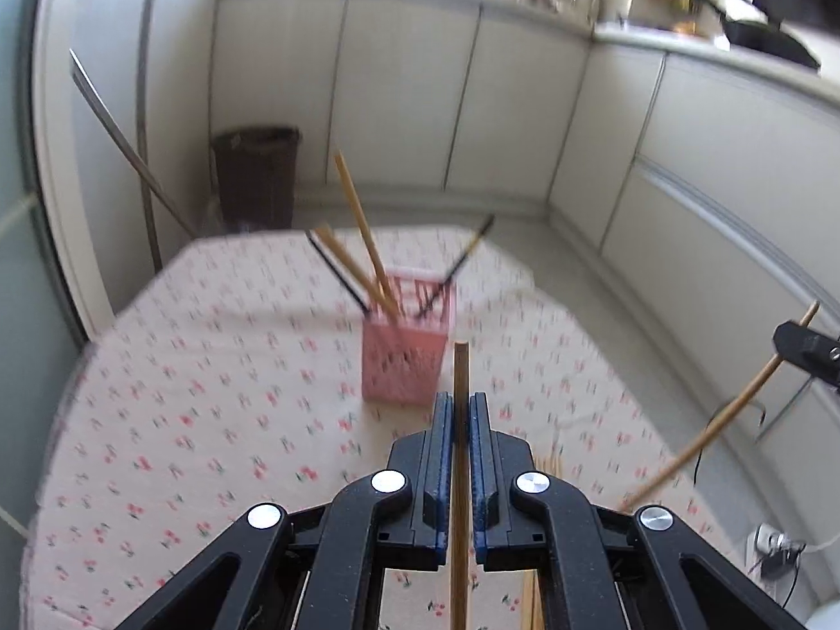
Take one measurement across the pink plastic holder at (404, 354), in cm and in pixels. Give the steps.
Real size ≈ 12.3 cm
Edges: (401, 403), (413, 270)
Size in pixels = √((413 − 401)² + (403 − 270)²) = 134 px
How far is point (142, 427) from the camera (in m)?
0.263
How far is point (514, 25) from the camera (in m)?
1.007
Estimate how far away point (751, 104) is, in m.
0.587
